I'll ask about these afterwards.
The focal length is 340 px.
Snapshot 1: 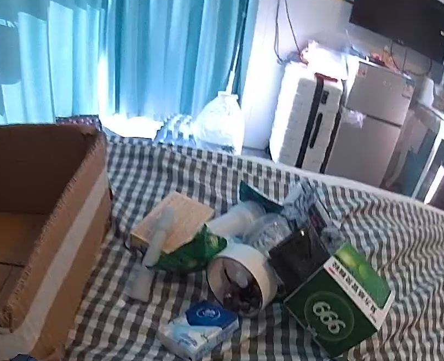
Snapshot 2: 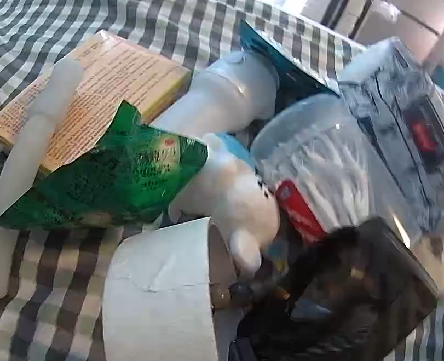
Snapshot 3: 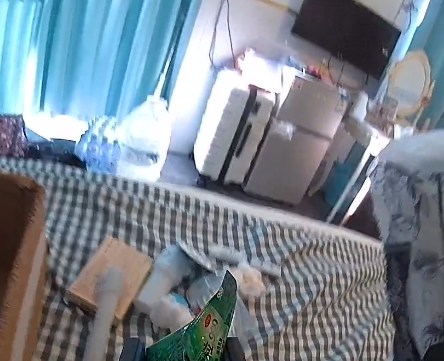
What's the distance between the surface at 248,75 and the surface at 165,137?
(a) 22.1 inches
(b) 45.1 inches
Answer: a
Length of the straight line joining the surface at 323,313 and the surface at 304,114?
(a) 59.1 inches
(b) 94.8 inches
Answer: a
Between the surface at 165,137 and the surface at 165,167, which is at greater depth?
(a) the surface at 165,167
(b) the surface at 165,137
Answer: a
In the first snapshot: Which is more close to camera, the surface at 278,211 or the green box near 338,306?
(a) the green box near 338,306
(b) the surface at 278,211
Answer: a
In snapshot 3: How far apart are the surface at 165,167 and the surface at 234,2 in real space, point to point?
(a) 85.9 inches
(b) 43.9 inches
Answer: b
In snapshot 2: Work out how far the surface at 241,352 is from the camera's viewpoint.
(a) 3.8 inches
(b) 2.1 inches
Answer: a
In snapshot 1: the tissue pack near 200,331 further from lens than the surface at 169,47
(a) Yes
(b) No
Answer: b
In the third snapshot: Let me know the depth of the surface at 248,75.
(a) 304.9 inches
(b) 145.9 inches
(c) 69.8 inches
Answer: c
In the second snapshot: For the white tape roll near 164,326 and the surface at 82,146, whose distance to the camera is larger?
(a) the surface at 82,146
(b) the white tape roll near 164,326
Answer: a
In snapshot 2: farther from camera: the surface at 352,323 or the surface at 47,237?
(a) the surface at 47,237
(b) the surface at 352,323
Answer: a
